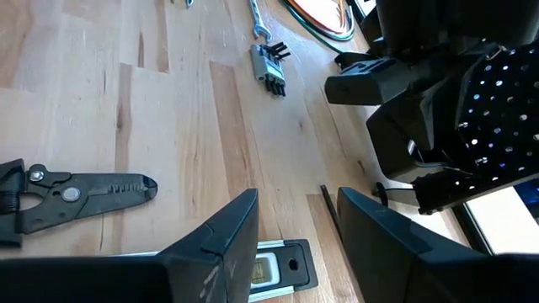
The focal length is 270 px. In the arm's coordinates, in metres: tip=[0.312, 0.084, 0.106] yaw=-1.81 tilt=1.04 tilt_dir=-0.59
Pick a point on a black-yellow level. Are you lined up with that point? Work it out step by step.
Black-yellow level: pixel (274, 269)
Where the gripper would land if lowered straight down: (202, 259)
Offset right in the picture: about 0.053 m
Offset up in the picture: about -0.003 m
Picture right, in the arm's axes = (cos(yaw), sin(yaw)) = (cos(-1.81), sin(-1.81)) = (-0.237, -0.972)
Picture up, in the arm's axes = (-sin(yaw), cos(yaw)) = (0.972, -0.237)
Move = offset right * picture right + offset up * picture up = 0.053 * (-0.237, -0.972) + (-0.003) * (0.972, -0.237) = (-0.015, -0.051) m
New position = tip + move = (0.312, 0.084) + (-0.015, -0.051) = (0.297, 0.033) m
Length of the move = sqrt((-0.015)^2 + (-0.051)^2) = 0.053 m
Lined up (within 0.02 m)? 0.053 >= 0.02, so no
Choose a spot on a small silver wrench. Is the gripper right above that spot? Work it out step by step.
Small silver wrench: pixel (258, 25)
Where the gripper would land if lowered straight down: (202, 259)
Offset right in the picture: about 0.032 m
Offset up in the picture: about 0.322 m
Picture right, in the arm's axes = (cos(yaw), sin(yaw)) = (cos(-1.81), sin(-1.81)) = (-0.237, -0.972)
Picture up, in the arm's axes = (-sin(yaw), cos(yaw)) = (0.972, -0.237)
Move = offset right * picture right + offset up * picture up = 0.032 * (-0.237, -0.972) + 0.322 * (0.972, -0.237) = (0.305, -0.107) m
New position = tip + move = (0.312, 0.084) + (0.305, -0.107) = (0.617, -0.023) m
Length of the move = sqrt(0.305^2 + (-0.107)^2) = 0.323 m
Lined up (within 0.02 m)? 0.323 >= 0.02, so no
